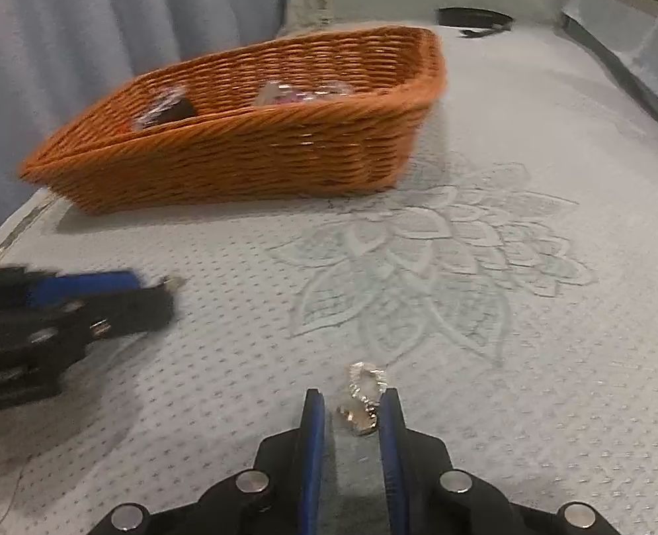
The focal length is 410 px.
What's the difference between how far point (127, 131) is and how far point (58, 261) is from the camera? 0.094 m
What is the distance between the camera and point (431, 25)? 0.794 m
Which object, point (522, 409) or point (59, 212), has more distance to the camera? point (59, 212)
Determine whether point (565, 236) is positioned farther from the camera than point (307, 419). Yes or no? yes
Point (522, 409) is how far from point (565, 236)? 0.100 m
